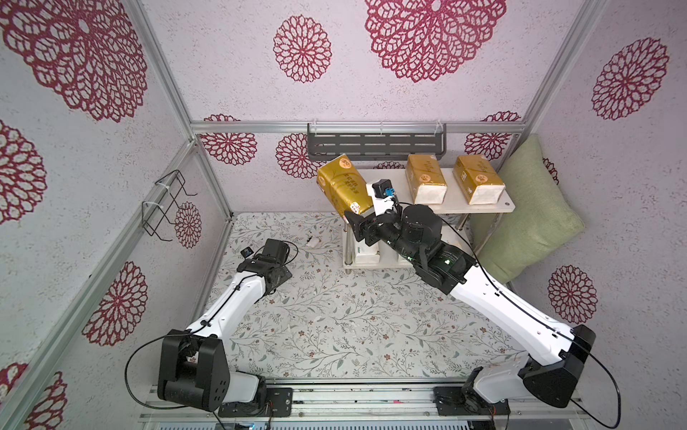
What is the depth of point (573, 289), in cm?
79.1
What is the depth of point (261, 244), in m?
1.13
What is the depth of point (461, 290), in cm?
47.8
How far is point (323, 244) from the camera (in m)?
1.13
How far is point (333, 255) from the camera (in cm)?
109.0
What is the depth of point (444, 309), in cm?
94.3
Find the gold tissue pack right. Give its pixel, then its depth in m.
(480, 183), 0.722 m
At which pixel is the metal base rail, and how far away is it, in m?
(395, 404), 0.766 m
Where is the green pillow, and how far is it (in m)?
(543, 218), 0.741 m
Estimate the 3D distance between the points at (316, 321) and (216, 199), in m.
0.71
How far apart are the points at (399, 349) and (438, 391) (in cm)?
15.5
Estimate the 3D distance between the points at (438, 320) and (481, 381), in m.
0.29
